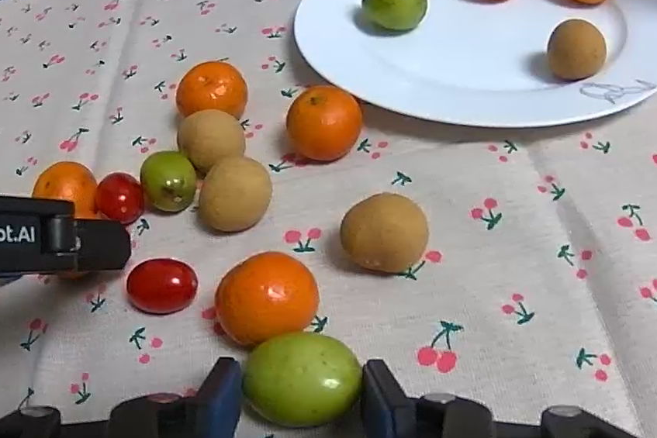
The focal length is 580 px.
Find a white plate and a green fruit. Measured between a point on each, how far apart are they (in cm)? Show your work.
White plate: pixel (472, 63), depth ≈ 25.3 cm
Green fruit: pixel (299, 378), depth ≈ 15.3 cm
Difference in the image plane ≈ 14.4 cm
Depth difference = 25.3 − 15.3 = 10.0 cm
Total distance = √(difference in the image plane² + depth difference²) = √(14.4² + 10.0²) = 17.5 cm
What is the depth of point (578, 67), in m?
0.219
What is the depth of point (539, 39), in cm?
25.5
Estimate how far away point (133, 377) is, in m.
0.190
